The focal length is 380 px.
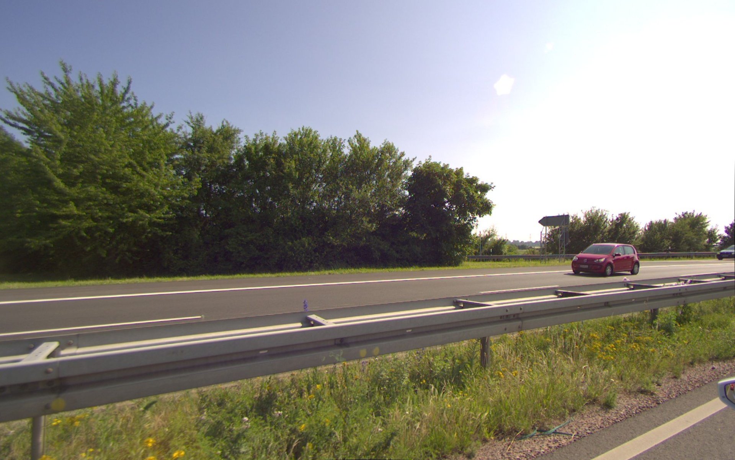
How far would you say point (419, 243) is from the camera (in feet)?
77.2

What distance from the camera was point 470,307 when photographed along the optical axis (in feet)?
14.3

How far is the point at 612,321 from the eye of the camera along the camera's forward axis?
651 cm

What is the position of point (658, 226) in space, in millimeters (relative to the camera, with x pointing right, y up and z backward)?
(35684, 762, -46717)

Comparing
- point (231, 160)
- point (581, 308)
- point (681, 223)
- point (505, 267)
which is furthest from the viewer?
point (681, 223)

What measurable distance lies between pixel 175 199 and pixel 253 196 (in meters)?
4.25

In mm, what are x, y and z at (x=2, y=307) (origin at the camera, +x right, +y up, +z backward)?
(-7870, -1527, -8074)

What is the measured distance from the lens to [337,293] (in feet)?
34.7

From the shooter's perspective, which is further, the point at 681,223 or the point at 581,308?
the point at 681,223

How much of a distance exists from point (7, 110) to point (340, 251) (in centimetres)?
2004

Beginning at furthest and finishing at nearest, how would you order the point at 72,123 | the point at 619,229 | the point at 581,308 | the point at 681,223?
the point at 681,223, the point at 619,229, the point at 72,123, the point at 581,308

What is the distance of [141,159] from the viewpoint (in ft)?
64.2

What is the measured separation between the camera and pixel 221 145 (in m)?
24.1

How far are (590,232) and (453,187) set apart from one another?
29.1 metres

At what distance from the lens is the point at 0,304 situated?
27.3ft

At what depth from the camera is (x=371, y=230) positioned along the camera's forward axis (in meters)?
24.0

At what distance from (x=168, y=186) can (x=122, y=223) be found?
3232 millimetres

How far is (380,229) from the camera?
22.4 m

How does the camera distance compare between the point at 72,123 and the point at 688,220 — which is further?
the point at 688,220

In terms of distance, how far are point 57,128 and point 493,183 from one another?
79.4 ft

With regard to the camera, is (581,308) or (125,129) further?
(125,129)

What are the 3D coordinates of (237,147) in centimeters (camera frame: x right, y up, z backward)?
(-850, 526, -2414)

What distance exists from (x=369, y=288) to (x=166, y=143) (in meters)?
17.8
